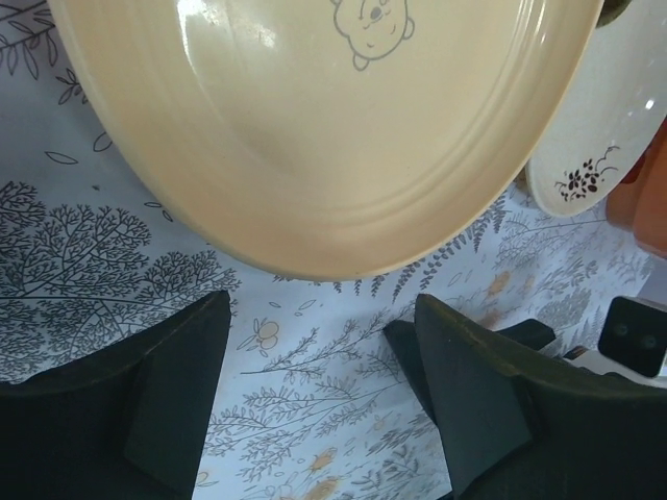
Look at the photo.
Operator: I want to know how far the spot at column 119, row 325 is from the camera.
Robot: 5.9 in.
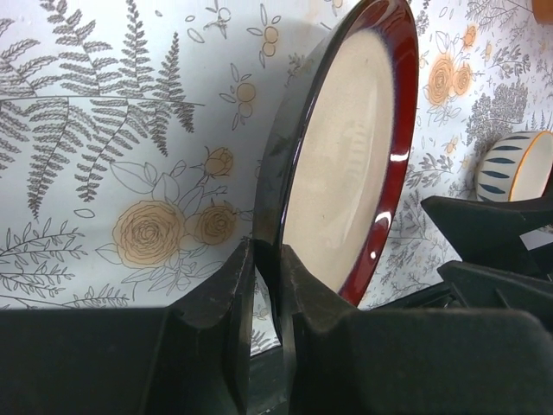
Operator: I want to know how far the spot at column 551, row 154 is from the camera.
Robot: 16.0 in.
